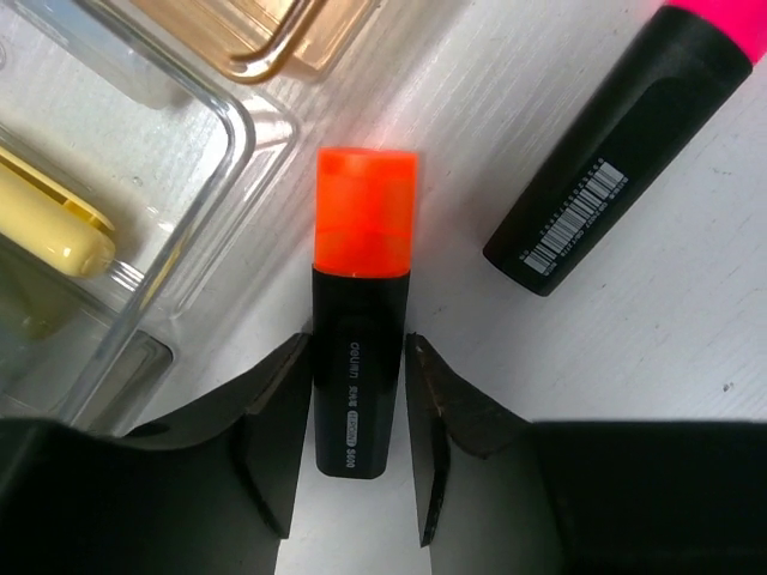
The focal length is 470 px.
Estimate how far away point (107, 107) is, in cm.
12.7
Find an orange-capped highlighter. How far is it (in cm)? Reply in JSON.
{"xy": [366, 186], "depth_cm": 11.6}
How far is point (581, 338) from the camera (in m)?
0.149
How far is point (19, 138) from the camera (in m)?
0.130
